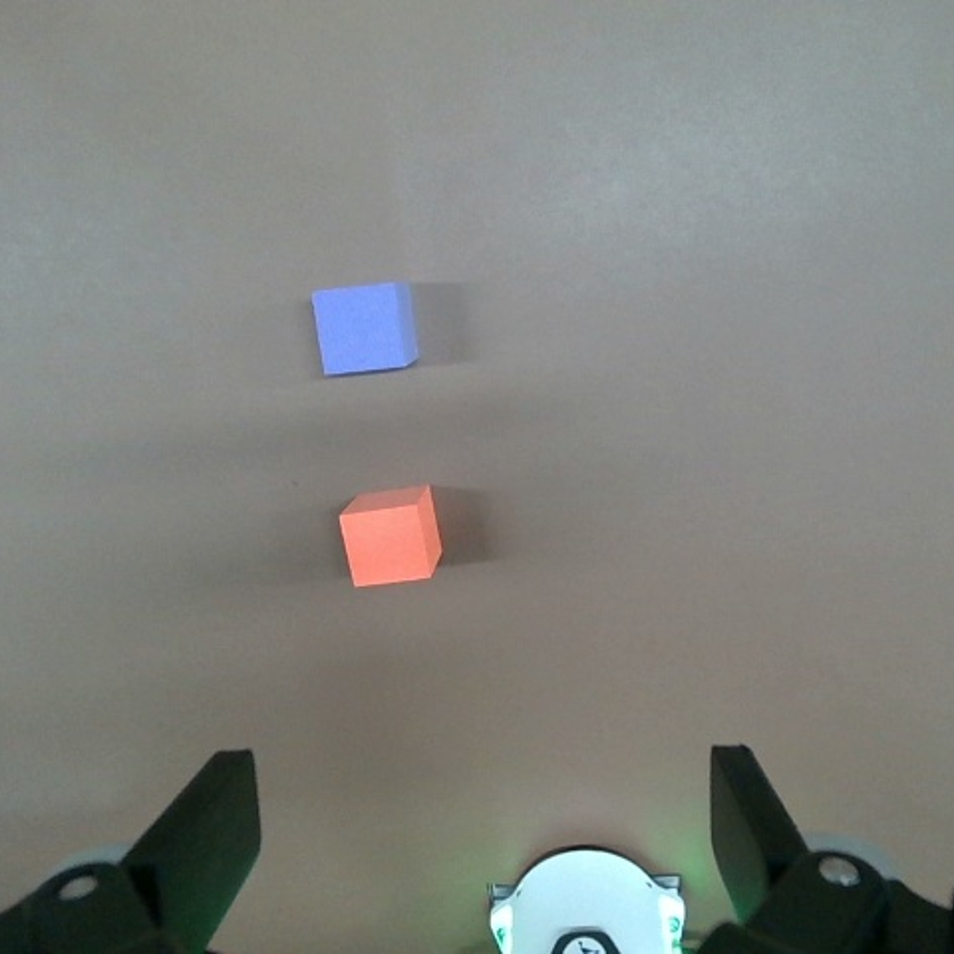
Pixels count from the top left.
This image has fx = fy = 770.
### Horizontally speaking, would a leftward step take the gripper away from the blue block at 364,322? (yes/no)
no

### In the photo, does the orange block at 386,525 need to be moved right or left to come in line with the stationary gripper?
right

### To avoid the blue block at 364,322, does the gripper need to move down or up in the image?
down

